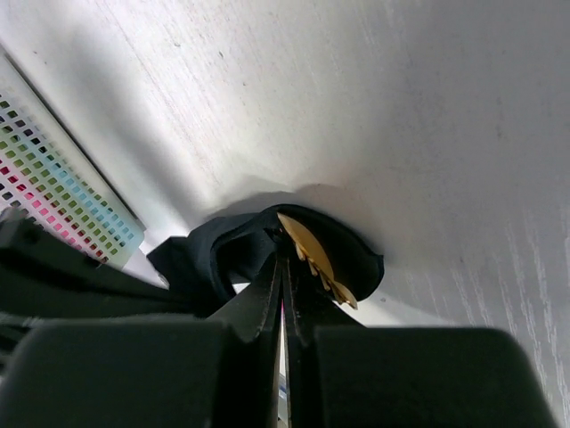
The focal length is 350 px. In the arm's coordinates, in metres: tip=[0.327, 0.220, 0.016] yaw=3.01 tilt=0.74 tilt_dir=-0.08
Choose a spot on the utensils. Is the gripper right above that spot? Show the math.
Utensils: pixel (313, 254)
Where the gripper would land: (297, 246)
Error right in the picture ≈ 0.017 m
Error up in the picture ≈ 0.029 m (measured parallel to the ground, though from here the point appears below the landing spot)
Picture right, in the arm's axes = (cos(yaw), sin(yaw)) = (cos(3.01), sin(3.01)) = (-0.991, 0.131)
Picture up, in the arm's axes = (-sin(yaw), cos(yaw)) = (-0.131, -0.991)
Move = error right * picture right + error up * picture up = 0.017 * (-0.991, 0.131) + 0.029 * (-0.131, -0.991) = (-0.021, -0.027) m
Goal = tip + move = (0.327, 0.220) + (-0.021, -0.027) = (0.306, 0.193) m
Distance to move = sqrt((-0.021)^2 + (-0.027)^2) = 0.034 m
Lined up (within 0.02 m)? 0.034 >= 0.02, so no
